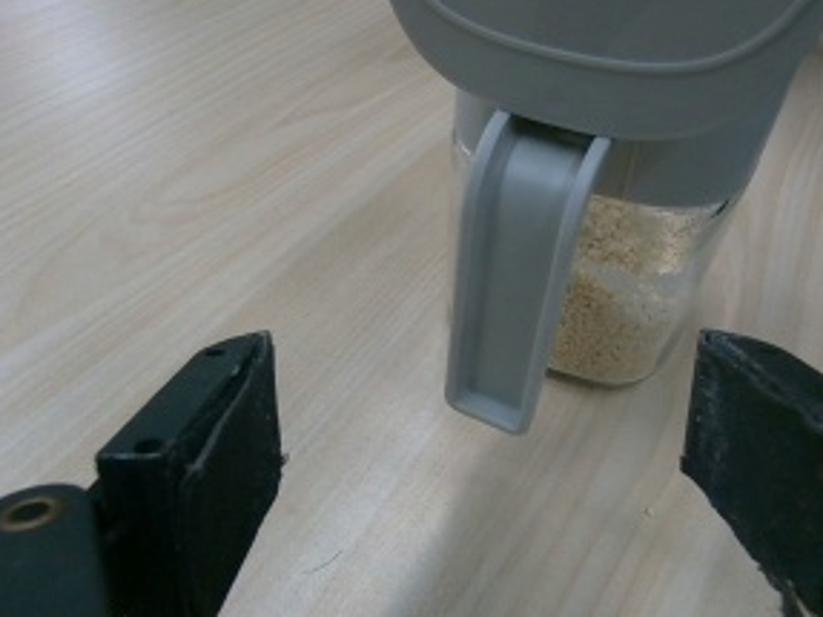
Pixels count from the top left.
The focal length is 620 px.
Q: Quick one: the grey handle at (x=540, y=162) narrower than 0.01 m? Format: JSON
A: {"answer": false}
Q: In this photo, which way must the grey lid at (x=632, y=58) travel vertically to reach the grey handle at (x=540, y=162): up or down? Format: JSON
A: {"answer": "down"}
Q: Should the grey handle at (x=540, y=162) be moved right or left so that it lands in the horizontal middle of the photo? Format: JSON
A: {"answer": "left"}
